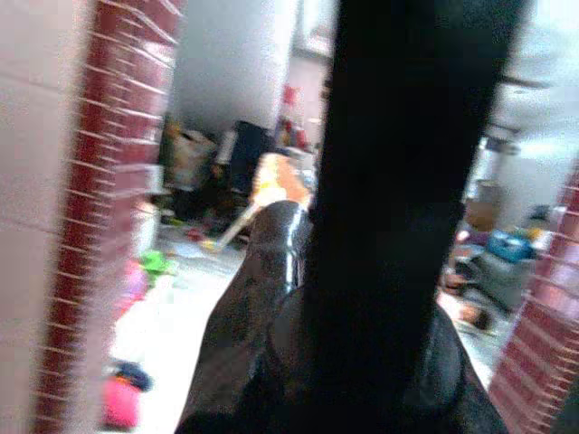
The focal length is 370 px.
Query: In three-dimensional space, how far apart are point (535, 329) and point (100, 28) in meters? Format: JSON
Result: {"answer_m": 0.924}
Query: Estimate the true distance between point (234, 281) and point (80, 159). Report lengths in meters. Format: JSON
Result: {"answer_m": 0.587}
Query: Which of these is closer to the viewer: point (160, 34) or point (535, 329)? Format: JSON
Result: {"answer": "point (160, 34)"}
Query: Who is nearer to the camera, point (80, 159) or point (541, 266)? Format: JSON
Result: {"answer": "point (80, 159)"}
